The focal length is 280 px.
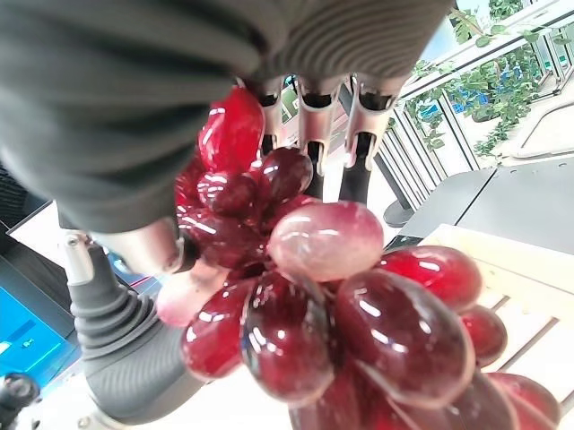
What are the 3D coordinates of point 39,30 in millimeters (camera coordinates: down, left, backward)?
(-28, 33, -39)

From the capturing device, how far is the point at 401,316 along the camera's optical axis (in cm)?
6.2

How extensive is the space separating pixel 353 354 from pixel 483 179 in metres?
0.857

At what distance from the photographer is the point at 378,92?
0.113m

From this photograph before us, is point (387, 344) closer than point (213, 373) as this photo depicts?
Yes

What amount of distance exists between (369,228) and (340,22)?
51mm

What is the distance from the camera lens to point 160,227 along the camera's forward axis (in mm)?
82

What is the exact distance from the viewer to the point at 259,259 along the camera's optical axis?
0.359 ft

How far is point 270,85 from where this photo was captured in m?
0.129

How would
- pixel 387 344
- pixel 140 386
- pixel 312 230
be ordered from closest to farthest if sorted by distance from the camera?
1. pixel 387 344
2. pixel 312 230
3. pixel 140 386

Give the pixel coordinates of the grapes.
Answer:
(358, 305)

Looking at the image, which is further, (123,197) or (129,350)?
(129,350)

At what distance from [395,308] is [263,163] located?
85 mm

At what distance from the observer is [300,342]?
0.063 m

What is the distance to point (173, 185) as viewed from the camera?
0.075 m

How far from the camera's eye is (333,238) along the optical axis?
78mm

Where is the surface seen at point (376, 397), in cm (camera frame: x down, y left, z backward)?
(3.9, -2.4, -6.5)
